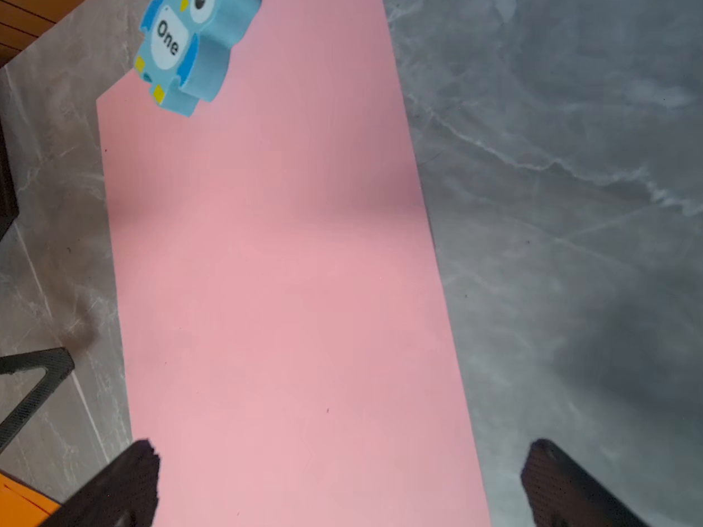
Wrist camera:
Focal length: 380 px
1. Suppose you drive the end effector forward by 30 millimeters. Would you still come up short of the pink paper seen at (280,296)? Reply YES or NO.
YES
2. What side-to-side motion aligns the claw with the blue owl block?
left 74 millimeters
3. Tell me if the tool tip is pointed at the pink paper with no more than 20 millimeters of miss. Reply YES or NO.
NO
4. What forward distance along the gripper's axis separates the fingertips from the blue owl block?
144 millimeters
